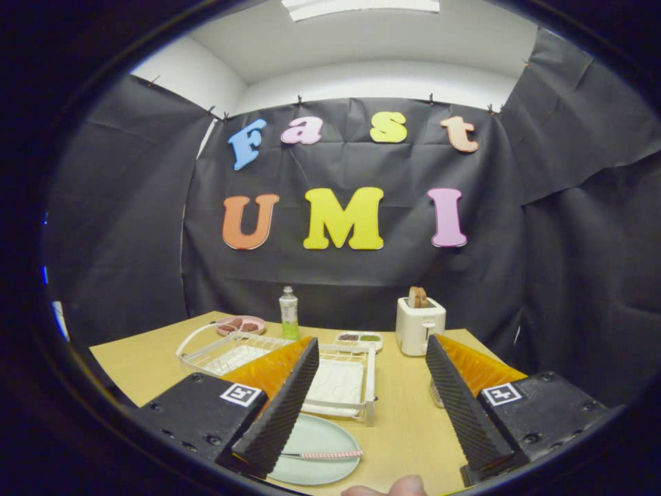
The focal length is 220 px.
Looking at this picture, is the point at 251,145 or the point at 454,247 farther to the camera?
the point at 251,145

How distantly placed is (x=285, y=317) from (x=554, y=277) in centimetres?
98.0

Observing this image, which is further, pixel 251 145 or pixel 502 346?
pixel 251 145

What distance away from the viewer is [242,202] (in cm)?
97.2

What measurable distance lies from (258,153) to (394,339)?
1.123 m

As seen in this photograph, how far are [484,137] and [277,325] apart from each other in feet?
4.500

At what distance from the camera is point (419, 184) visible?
84.1 centimetres

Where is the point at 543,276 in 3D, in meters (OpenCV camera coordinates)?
(0.822, 0.127, 0.558)

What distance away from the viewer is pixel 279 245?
3.066ft

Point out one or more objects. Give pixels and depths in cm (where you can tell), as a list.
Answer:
- pale green plate (323, 441)
- white toaster (419, 325): 53.2 cm
- pink dish (242, 325): 74.9 cm
- wooden table (403, 420)
- clear bottle (288, 313)
- small white divided tray (359, 339): 67.3 cm

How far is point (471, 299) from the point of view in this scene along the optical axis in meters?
0.770

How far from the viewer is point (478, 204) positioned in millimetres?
782

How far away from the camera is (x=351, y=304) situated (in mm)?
868

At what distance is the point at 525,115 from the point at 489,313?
1.093 meters

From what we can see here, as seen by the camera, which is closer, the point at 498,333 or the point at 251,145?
the point at 498,333

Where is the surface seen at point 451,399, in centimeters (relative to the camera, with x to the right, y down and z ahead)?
(5.1, 8.2, 6.7)

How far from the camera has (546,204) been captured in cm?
53.3

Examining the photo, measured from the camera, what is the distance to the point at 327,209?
0.908 metres
